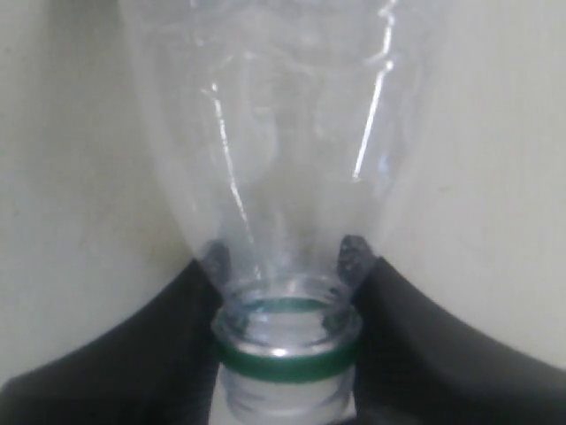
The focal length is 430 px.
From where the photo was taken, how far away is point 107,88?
0.125m

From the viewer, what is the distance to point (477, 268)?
13.4 centimetres

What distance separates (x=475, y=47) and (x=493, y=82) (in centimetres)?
1.2

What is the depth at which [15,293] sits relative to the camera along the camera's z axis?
0.422 ft

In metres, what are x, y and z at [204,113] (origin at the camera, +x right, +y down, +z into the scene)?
(-0.023, -0.023, 0.129)

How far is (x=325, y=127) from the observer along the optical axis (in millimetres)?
132

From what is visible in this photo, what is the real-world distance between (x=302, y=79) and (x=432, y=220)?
0.190ft

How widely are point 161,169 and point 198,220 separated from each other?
0.019m

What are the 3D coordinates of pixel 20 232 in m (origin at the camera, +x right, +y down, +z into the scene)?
(-0.075, 0.011, 0.127)

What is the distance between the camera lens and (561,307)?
13.6cm

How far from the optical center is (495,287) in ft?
0.442

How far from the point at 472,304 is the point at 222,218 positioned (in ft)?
0.266

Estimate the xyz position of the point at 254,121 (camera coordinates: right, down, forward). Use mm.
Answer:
(-8, -21, 130)

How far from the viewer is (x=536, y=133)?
13.1cm

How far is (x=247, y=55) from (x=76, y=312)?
0.298ft

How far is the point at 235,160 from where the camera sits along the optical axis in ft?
0.429

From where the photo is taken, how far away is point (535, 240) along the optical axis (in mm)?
134
